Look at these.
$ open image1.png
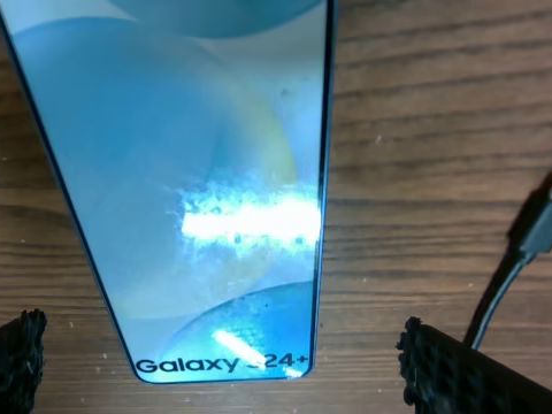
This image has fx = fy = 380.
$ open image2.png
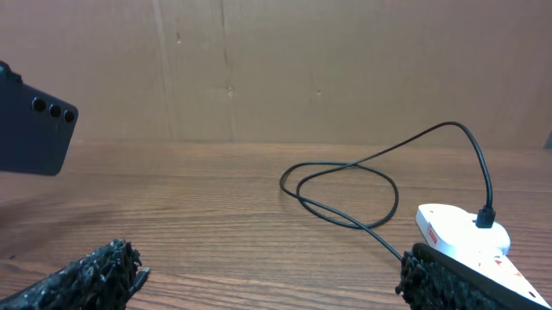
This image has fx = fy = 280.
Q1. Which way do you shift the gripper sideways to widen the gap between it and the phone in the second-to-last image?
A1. Right

